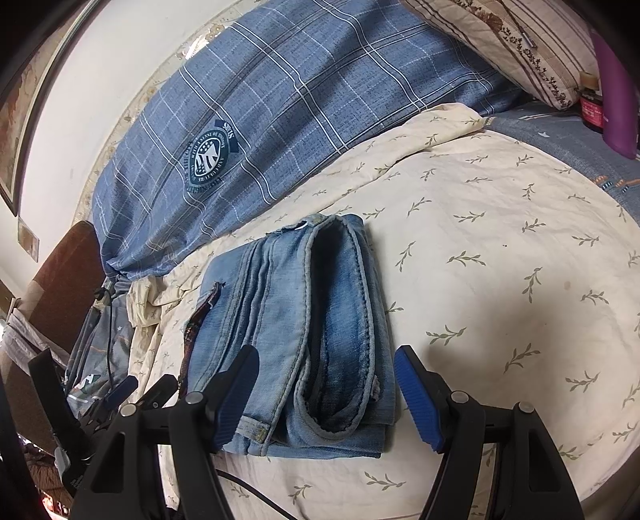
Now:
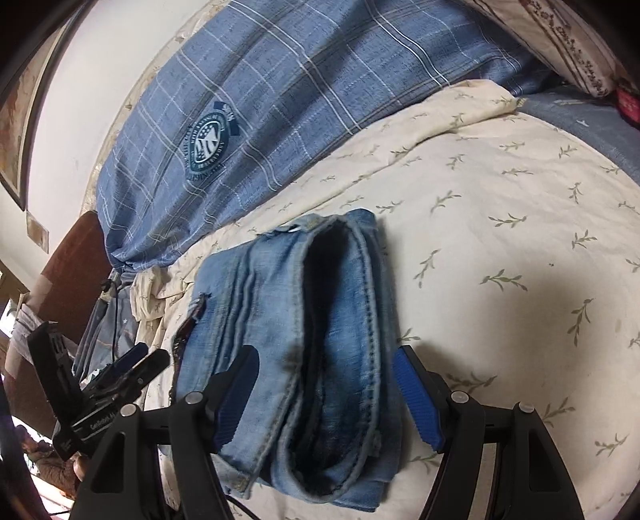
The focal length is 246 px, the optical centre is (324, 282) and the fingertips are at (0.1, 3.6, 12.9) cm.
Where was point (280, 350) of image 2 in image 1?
[290, 321]
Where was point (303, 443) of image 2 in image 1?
[312, 398]
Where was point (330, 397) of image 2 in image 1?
[333, 358]
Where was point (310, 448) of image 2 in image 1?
[319, 402]
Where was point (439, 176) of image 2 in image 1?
[415, 186]
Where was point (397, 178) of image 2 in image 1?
[380, 190]
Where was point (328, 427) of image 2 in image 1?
[333, 382]
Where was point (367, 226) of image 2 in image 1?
[357, 227]
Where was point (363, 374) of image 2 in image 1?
[359, 333]
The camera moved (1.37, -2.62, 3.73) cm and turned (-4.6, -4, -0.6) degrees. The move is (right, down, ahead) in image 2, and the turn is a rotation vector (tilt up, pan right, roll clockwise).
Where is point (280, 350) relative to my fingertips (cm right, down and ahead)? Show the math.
Match in image 1: (290, 321)
Lens distortion: small
Corrected for the turn = (290, 321) rotated by (4.6, 4, 0.6) degrees = (307, 300)
Shift in y = 300 - 350 = -50 px
Pixels from centre = 300 - 282 = 18 px
Depth = (focal length * move down - pixels from centre * move ahead) / shift = (246 * (-2.62) - 18 * 3.73) / (-50) = (-644.52 - 67.14) / (-50) = -711.66 / (-50) = 14.2 cm
Right of the camera: about -2.6 cm
Down from the camera: about 4.1 cm
From the fingertips = (right, down, depth) - fingertips = (-2.6, 4.1, 14.2) - (0.1, 3.6, 12.9) = (-2.7, 0.5, 1.3) cm
If I closed now, would that point be between the fingertips? maybe
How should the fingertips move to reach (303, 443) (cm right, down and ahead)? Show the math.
Match in image 1: (312, 398)
Lens distortion: too large to triangulate
Depth: about 11.2 cm
Right of the camera: about -1.2 cm
Down from the camera: about 8.7 cm
From the fingertips = (right, down, depth) - fingertips = (-1.2, 8.7, 11.2) - (0.1, 3.6, 12.9) = (-1.3, 5.1, -1.7) cm
If I closed now, would that point be between the fingertips? no
